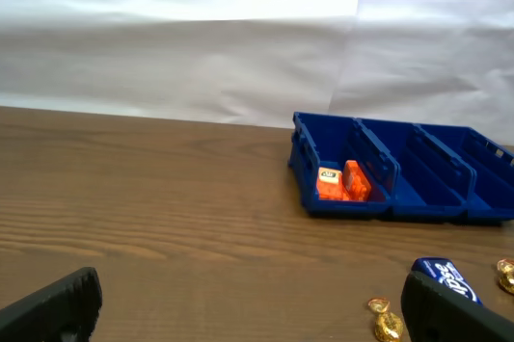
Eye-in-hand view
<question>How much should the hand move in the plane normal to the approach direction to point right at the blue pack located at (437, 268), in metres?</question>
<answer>The alignment correction needed for the blue pack located at (437, 268) in the gripper's own frame is 0.180 m to the right and 0.147 m down.</answer>
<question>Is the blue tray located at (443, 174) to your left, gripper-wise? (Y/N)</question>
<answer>N.</answer>
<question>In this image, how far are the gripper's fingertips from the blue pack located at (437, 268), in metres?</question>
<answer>Roughly 0.291 m.</answer>
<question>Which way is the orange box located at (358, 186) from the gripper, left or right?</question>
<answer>I'm going with right.</answer>
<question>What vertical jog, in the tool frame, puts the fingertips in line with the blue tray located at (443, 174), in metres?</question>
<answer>The up/down move of the end effector in its own frame that lines it up with the blue tray located at (443, 174) is 0.113 m down.</answer>
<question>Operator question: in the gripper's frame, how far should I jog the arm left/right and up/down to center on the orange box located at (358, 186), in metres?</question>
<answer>Move 0.124 m to the right and 0.114 m down.</answer>
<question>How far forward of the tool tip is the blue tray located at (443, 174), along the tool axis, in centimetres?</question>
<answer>Approximately 31.8 cm.</answer>
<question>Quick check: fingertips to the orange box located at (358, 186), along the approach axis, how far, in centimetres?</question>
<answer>28.1 cm more.</answer>
